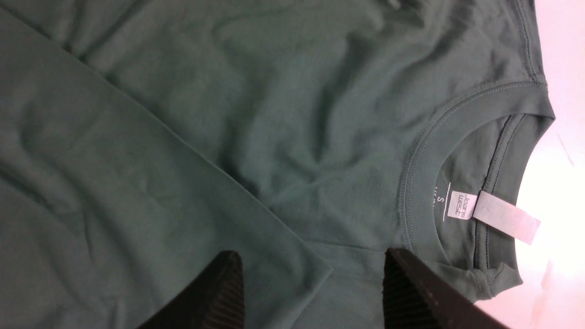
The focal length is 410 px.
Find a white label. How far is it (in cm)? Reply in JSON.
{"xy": [462, 202], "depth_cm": 32.0}
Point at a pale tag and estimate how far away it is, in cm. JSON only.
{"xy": [496, 213], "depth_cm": 31.4}
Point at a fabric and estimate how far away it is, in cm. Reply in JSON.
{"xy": [362, 104], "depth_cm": 31.1}
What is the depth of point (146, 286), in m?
0.277
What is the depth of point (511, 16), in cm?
33.5
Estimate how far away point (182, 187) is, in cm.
28.6
